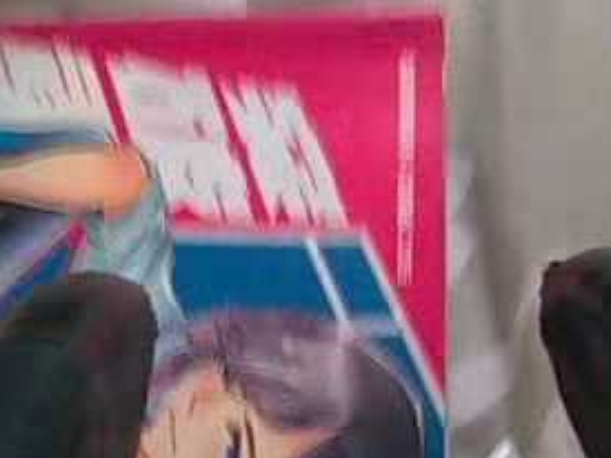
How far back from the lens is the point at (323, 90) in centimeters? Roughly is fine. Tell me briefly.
Looks like 19 centimeters.
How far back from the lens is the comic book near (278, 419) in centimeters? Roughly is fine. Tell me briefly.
Looks like 17 centimeters.
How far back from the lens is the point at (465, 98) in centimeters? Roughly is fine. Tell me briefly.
Looks like 20 centimeters.
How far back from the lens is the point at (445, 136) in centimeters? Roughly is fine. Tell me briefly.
Looks like 18 centimeters.
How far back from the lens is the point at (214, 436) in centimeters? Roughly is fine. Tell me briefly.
Looks like 17 centimeters.
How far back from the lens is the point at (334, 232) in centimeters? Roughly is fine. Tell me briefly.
Looks like 18 centimeters.
